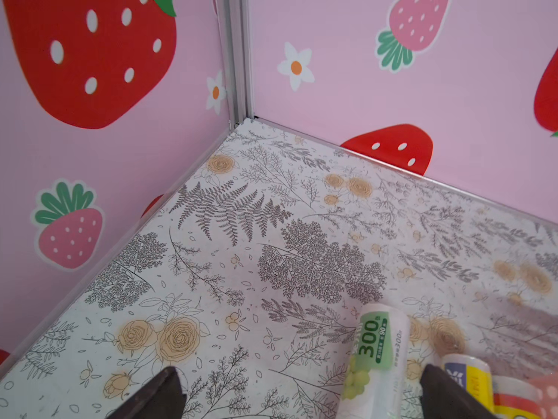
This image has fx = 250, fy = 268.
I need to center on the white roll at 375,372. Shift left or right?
Right.
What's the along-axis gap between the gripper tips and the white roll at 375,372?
73 mm or so.
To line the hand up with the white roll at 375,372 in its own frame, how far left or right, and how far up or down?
It's 57 mm right and 102 mm down in the gripper's frame.
